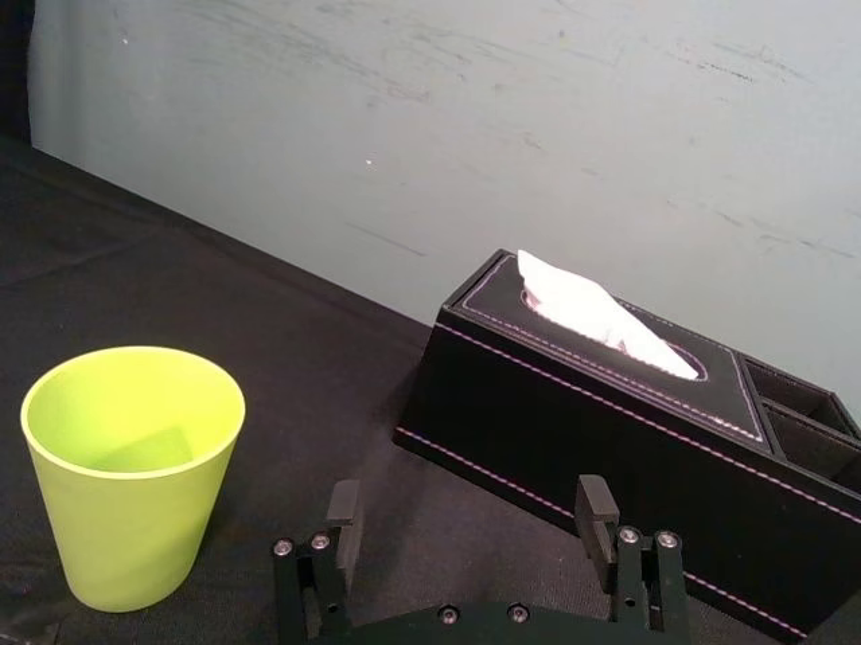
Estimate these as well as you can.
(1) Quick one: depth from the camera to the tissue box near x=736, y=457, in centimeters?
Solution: 24.4 centimeters
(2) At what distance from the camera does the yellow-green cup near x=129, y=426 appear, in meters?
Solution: 0.203 meters
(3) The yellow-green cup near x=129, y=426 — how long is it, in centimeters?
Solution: 9.2 centimeters
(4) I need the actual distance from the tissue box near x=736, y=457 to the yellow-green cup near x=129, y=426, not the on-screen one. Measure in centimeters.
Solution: 26.2 centimeters
